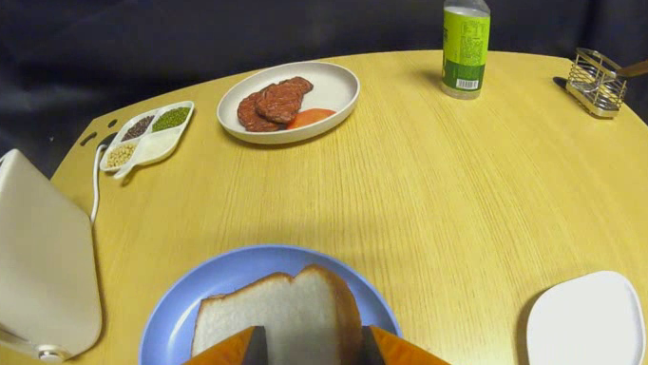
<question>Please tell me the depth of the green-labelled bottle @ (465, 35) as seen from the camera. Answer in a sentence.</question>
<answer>Measured from the camera, the green-labelled bottle @ (465, 35) is 323 millimetres away.</answer>
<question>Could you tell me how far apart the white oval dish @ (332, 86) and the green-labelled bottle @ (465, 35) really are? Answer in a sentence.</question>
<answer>The actual distance between the white oval dish @ (332, 86) and the green-labelled bottle @ (465, 35) is close to 213 millimetres.</answer>
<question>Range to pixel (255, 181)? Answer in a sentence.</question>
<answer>From where the picture was taken, pixel (255, 181) is about 341 millimetres away.</answer>
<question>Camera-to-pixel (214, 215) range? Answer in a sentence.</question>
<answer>As far as I can tell, pixel (214, 215) is 313 millimetres from the camera.</answer>
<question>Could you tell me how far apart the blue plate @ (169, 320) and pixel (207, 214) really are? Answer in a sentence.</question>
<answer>In the real scene, the blue plate @ (169, 320) and pixel (207, 214) are separated by 140 millimetres, point to point.</answer>
